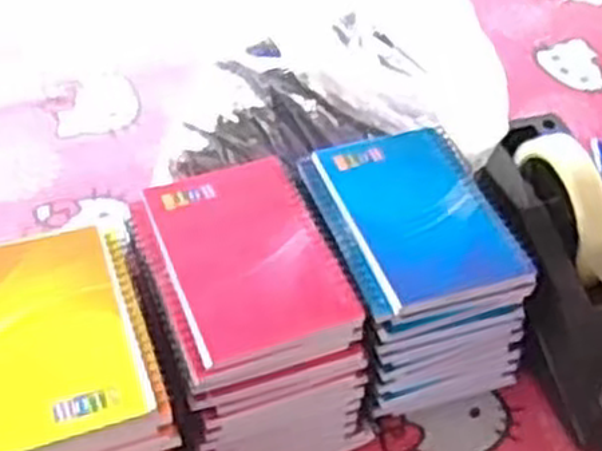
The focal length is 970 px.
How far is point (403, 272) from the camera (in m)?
0.534
